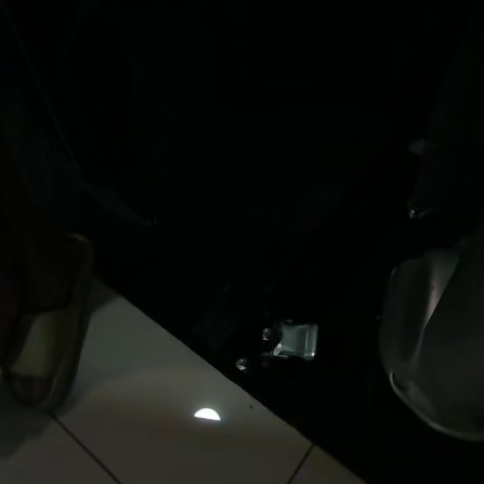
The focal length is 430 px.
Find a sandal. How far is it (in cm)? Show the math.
Position in the image: (40, 373)
Edges: (22, 401), (91, 276)
Apparent size = √((91 - 22)² + (401 - 276)²) = 143 px
Physical size ≈ 19.1 cm
Depth = focal length × physical size / apparent size = 430 × 19.1 / 143 = 57.4 cm
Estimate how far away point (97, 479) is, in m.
0.53
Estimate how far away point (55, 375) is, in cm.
56.3
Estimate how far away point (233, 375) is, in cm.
54.7
